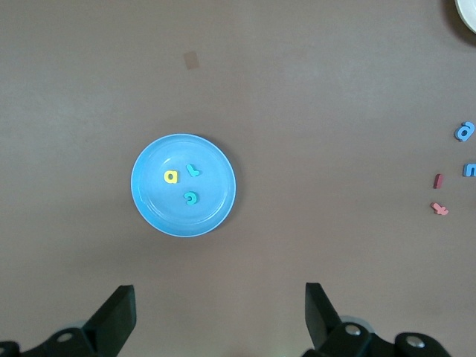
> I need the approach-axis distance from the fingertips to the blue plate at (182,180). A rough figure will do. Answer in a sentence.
For the fingertips to be even with the blue plate at (182,180), the arm must advance 40 cm.
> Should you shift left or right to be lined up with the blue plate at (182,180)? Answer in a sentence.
Compared with the jaws, the blue plate at (182,180) is off to the left.
